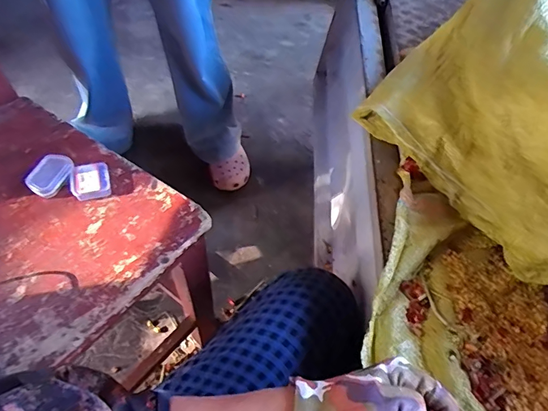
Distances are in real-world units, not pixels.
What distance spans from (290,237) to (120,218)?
2.030 ft

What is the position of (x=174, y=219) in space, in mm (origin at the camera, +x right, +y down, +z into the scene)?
(-125, 18, 538)

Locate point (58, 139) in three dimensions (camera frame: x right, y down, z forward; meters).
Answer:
(-0.303, -0.093, 0.603)

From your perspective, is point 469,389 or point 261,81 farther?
point 261,81

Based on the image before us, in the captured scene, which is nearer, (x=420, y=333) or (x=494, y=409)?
(x=494, y=409)

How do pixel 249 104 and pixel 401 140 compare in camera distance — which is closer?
pixel 401 140

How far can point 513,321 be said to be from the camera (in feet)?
1.337

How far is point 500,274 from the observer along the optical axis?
0.441 m

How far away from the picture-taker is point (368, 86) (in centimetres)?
61.9

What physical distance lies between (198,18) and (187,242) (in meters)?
0.628

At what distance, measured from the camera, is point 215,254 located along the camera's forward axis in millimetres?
1055

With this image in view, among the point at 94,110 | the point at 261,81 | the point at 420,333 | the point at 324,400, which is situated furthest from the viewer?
the point at 261,81

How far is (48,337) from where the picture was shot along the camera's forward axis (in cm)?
44.9

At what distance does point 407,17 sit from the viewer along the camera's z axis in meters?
0.723

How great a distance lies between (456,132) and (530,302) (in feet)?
0.657

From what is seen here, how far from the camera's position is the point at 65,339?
44.9cm

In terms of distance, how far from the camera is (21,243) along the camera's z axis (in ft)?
1.654

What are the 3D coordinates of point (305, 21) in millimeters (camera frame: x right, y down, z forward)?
(139, -814, 1898)

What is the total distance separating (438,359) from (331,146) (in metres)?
0.511

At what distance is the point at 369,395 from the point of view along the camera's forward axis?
0.292 metres

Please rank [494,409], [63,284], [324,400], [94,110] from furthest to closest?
[94,110] > [63,284] > [494,409] > [324,400]

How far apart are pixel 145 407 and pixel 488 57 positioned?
0.495 m

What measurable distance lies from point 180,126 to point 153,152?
0.116 metres
